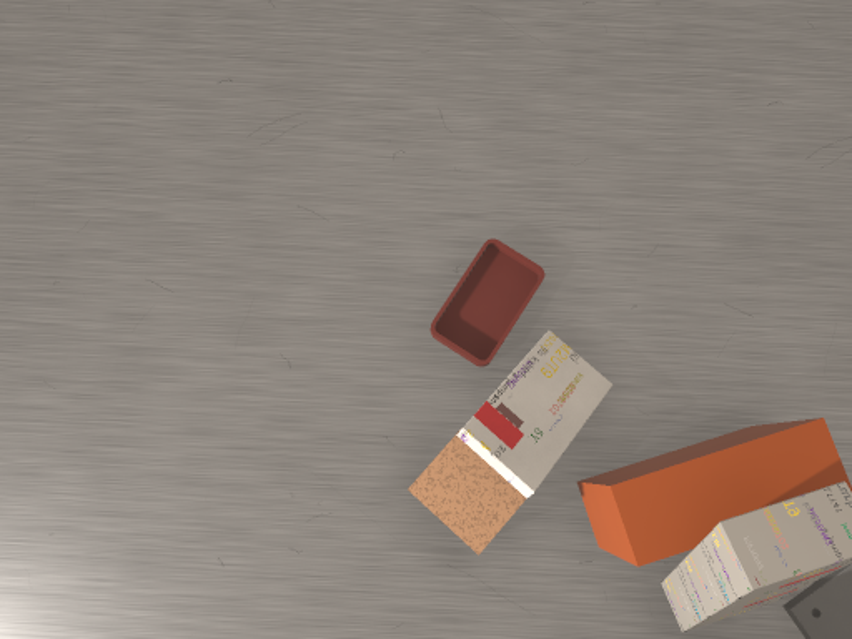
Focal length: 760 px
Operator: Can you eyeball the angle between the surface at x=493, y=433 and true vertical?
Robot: 61°
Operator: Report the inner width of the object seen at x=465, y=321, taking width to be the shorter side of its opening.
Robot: 40 millimetres
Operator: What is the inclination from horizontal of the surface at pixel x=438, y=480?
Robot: 0°
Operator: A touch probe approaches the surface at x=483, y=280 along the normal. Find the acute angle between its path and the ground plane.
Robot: 90°
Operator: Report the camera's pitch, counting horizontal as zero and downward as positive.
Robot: 79°
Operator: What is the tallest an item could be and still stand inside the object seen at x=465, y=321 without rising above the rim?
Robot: 10 millimetres
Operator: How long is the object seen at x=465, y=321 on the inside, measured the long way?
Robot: 70 millimetres
